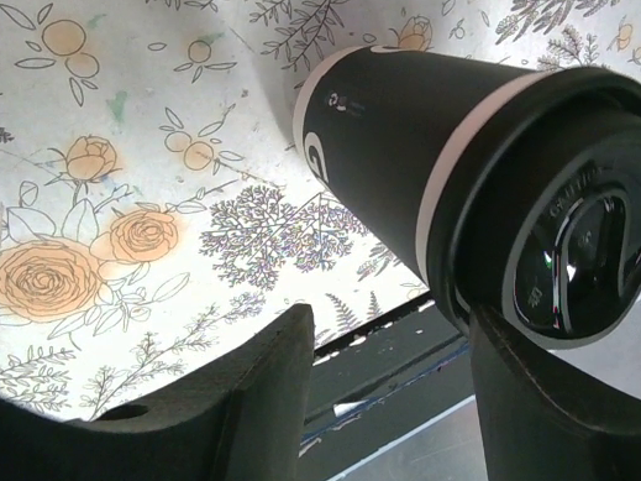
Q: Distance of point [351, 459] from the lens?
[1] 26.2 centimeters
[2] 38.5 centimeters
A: [2] 38.5 centimeters
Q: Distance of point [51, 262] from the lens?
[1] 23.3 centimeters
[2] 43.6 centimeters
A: [1] 23.3 centimeters
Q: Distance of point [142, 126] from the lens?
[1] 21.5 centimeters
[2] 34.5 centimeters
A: [1] 21.5 centimeters
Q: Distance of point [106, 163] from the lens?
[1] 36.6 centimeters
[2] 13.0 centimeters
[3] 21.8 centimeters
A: [3] 21.8 centimeters
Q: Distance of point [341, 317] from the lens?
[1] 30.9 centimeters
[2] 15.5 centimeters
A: [1] 30.9 centimeters
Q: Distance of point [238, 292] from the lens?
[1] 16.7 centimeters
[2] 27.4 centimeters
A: [2] 27.4 centimeters
